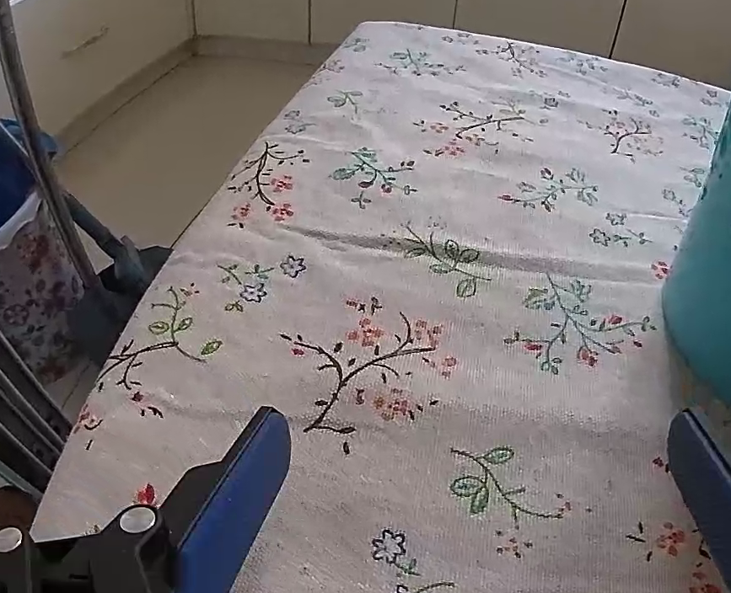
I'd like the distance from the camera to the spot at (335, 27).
118.2 cm
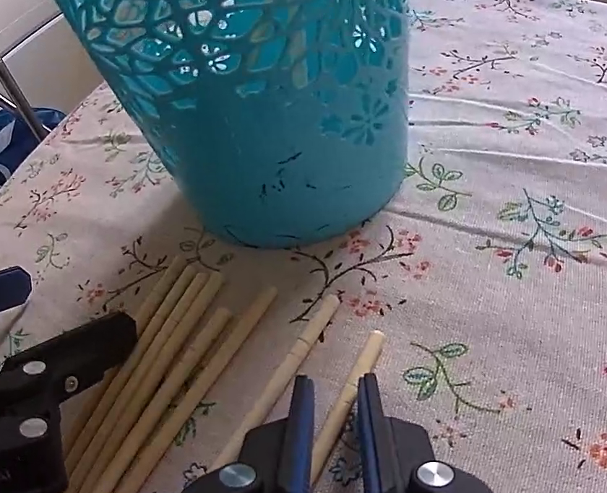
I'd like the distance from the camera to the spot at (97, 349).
13.3 cm
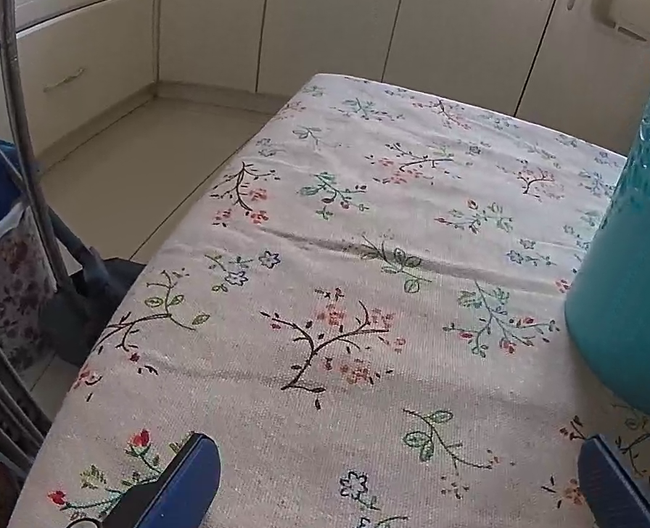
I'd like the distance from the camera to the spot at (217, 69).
127.6 cm
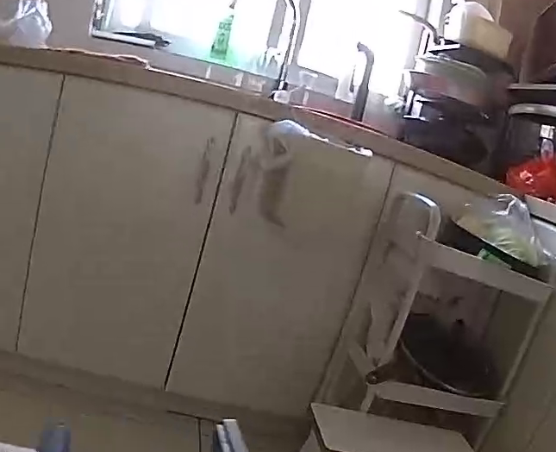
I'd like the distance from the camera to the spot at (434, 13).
172.8 cm
